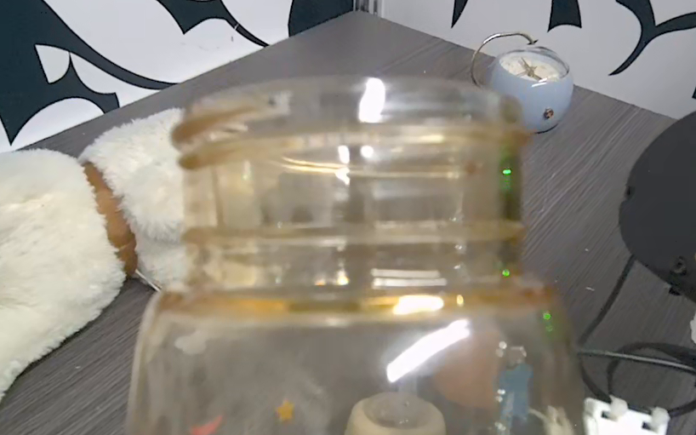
What's the camera depth reading for the spot at pixel 85,218 (millimeters)? A rough figure will do. -> 339 millimeters.
How much farther from the viewer is the spot at pixel 51,144 than the spot at pixel 43,425 (millimeters)? A rough figure will do. -> 266 millimeters.
What distance separates the spot at pixel 17,407 from the camera (millimeters)? A rough figure will do. -> 332 millimeters.
Depth of the spot at pixel 514,90 from the viewer (millimeters)? A rough figure will do. -> 571 millimeters.
At what distance from the camera does the spot at pixel 9,204 appear (millimeters)? A rough figure will do. -> 312 millimeters.
At what distance from the camera does the spot at pixel 148,196 appear (millimeters)? A rough figure will do. -> 341 millimeters.
The spot at pixel 43,425 from the spot at pixel 514,90, distance (millimeters)? A rough figure will do. -> 478 millimeters.
